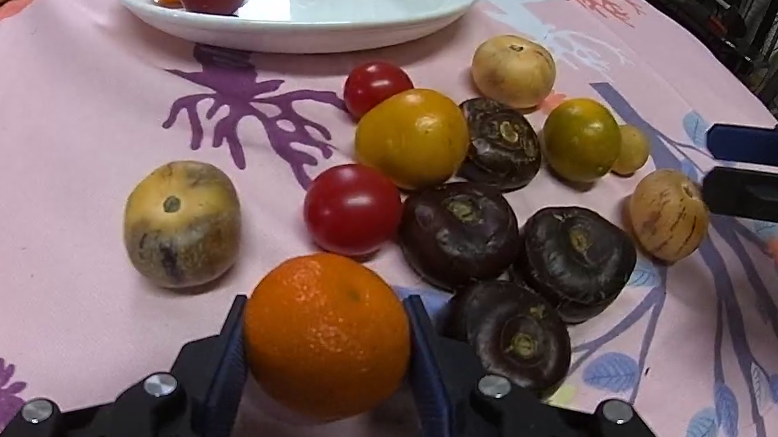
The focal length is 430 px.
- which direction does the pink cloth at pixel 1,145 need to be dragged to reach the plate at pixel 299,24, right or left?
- Right
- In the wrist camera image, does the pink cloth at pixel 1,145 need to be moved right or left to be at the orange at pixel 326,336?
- Right
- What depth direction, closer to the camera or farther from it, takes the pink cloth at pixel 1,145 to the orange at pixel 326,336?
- Closer
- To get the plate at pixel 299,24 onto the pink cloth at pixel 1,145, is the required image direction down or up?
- Down
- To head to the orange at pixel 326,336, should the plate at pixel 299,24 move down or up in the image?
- Down
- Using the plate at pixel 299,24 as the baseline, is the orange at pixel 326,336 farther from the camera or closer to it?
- Closer
